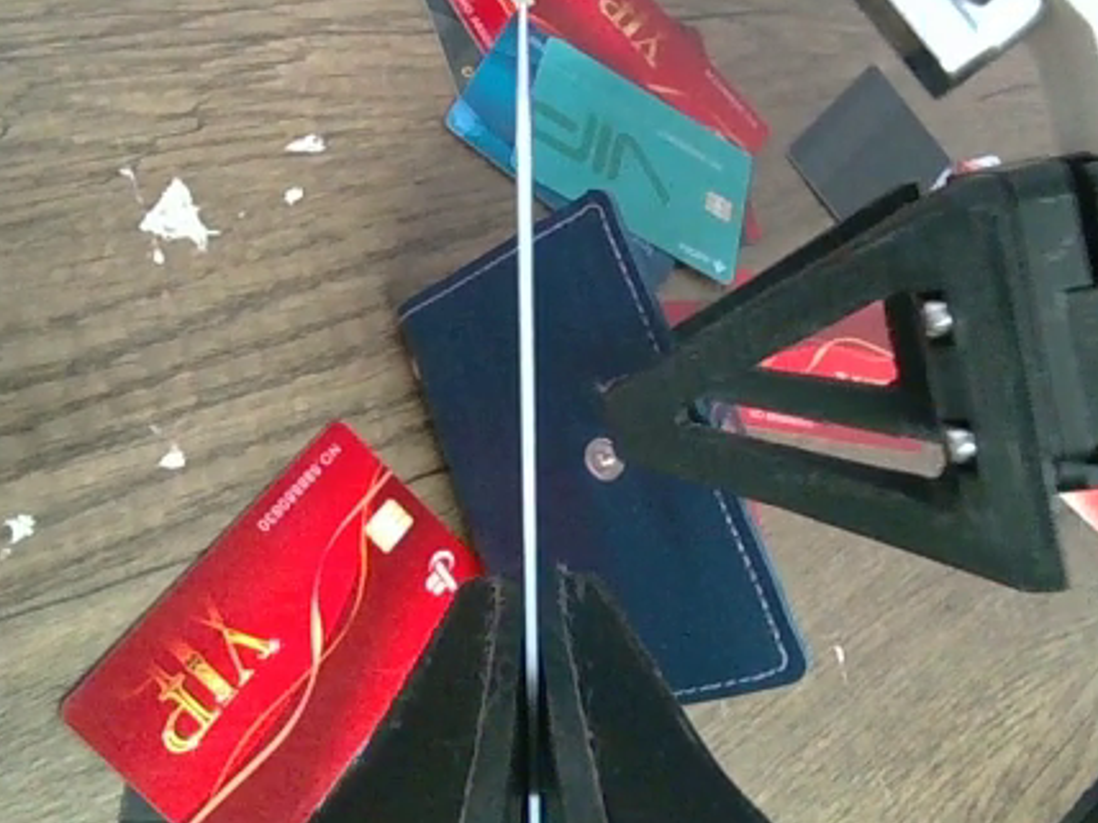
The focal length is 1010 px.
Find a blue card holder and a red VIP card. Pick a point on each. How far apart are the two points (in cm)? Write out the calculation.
Blue card holder: at (678, 552), depth ≈ 20.1 cm
Red VIP card: at (255, 680), depth ≈ 21.3 cm
Difference in the image plane ≈ 9.4 cm
Depth difference = 21.3 - 20.1 = 1.2 cm
Straight-line distance = sqrt(difference in the image plane^2 + depth difference^2) = sqrt(9.4^2 + 1.2^2) = 9.5 cm
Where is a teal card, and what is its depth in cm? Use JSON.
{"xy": [604, 137], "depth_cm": 32.1}
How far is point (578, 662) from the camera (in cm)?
7.3
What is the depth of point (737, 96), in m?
0.368
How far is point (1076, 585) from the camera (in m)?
0.373
